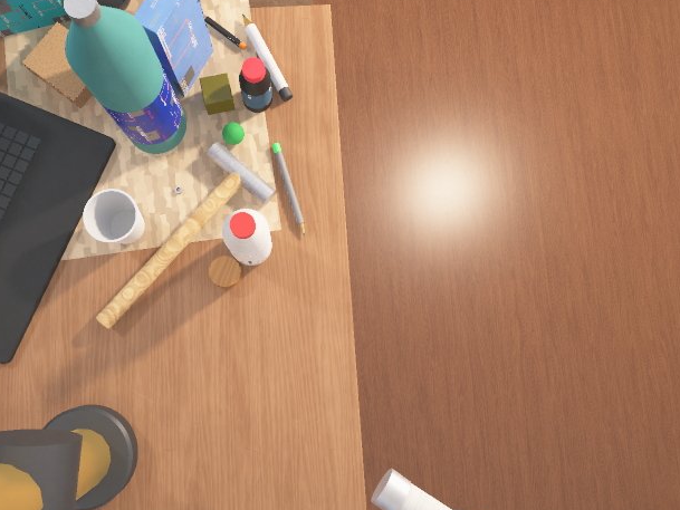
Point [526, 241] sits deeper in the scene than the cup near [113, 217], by 39.6 in.
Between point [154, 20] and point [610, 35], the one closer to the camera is point [154, 20].
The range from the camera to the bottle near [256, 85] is 30.0 in.
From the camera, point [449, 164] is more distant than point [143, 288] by 41.1 in.
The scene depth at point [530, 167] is 72.3 in.
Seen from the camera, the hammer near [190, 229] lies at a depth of 30.8 in.
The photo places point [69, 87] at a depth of 31.2 in.
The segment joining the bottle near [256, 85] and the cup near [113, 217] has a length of 10.8 in.
